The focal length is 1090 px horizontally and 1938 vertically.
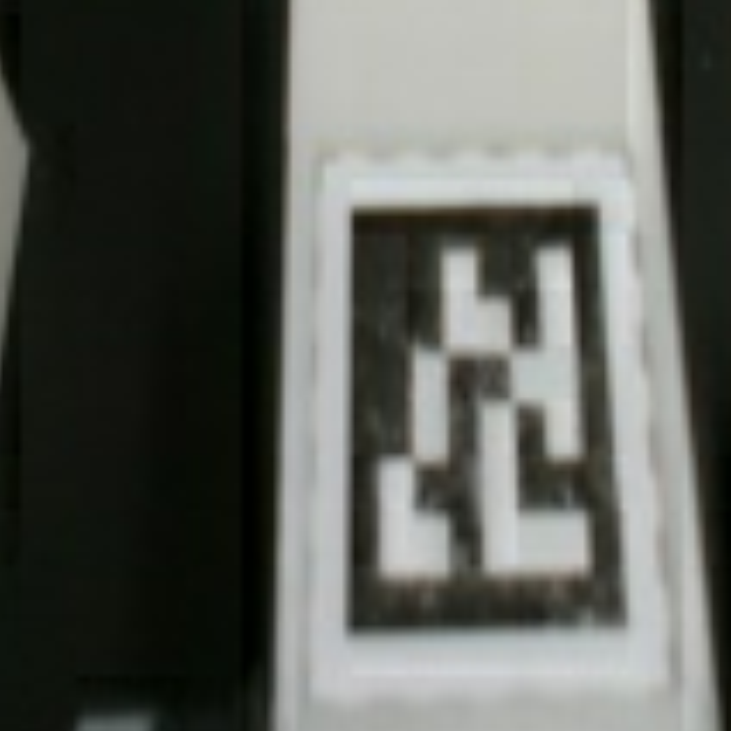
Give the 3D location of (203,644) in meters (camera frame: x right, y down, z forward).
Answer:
(-0.016, 0.015, 0.110)

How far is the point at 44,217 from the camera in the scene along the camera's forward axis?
0.12m

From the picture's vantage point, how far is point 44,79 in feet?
0.43

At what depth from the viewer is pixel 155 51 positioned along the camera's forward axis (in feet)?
0.42

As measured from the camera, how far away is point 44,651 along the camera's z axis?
0.365 feet

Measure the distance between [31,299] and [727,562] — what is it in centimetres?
7.6

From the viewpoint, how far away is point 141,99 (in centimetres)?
12.8

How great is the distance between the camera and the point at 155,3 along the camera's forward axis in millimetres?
132

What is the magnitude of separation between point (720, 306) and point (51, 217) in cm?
7.4

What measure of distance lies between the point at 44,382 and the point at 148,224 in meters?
0.01

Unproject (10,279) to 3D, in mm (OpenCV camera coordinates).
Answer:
(-39, -5, 122)

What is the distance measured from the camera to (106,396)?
118mm

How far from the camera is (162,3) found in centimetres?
13.1

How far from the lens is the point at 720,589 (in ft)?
0.35

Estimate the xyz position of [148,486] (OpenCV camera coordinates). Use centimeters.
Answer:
(-2.2, 0.7, 11.5)

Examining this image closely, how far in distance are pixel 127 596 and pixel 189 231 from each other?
0.02 metres
